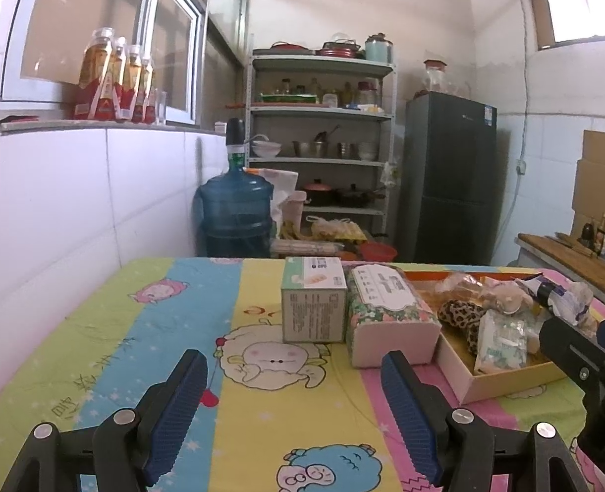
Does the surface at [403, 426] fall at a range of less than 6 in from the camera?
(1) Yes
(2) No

(1)

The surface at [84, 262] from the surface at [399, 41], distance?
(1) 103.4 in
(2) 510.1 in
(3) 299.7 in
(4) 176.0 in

(1)

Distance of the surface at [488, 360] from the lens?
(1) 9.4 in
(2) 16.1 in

(1)

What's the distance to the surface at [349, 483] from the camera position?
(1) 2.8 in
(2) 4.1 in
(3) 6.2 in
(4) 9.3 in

(3)

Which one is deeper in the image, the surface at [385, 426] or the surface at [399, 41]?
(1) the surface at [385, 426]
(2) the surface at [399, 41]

(2)

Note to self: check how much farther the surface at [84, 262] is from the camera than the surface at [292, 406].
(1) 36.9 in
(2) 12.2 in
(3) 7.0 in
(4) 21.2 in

(3)

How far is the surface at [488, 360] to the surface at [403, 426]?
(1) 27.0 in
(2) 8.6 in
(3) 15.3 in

(2)

